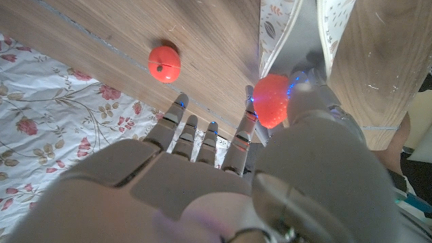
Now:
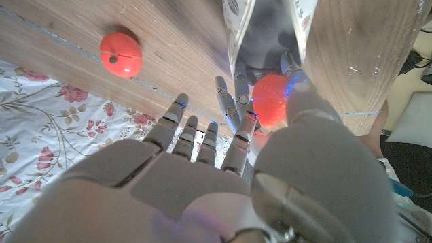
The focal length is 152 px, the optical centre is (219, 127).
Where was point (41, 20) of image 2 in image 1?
[103, 33]
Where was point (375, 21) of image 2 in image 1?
[394, 47]
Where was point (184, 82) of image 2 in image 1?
[210, 88]
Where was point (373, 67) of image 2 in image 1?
[391, 85]
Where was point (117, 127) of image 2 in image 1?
[143, 124]
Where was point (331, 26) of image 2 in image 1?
[352, 49]
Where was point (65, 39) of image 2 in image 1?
[117, 48]
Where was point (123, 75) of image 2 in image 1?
[165, 82]
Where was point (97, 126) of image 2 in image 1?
[126, 122]
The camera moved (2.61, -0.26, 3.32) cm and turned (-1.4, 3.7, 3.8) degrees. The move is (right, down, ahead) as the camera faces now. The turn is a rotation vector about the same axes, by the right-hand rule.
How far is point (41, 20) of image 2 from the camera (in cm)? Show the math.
Match in image 1: (103, 33)
Lens distortion: small, but non-square pixels can throw off triangulation
Depth: about 23.3 cm
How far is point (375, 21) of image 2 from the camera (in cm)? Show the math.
Match in image 1: (394, 47)
Lens distortion: small, but non-square pixels can throw off triangulation
Depth: about 16.6 cm
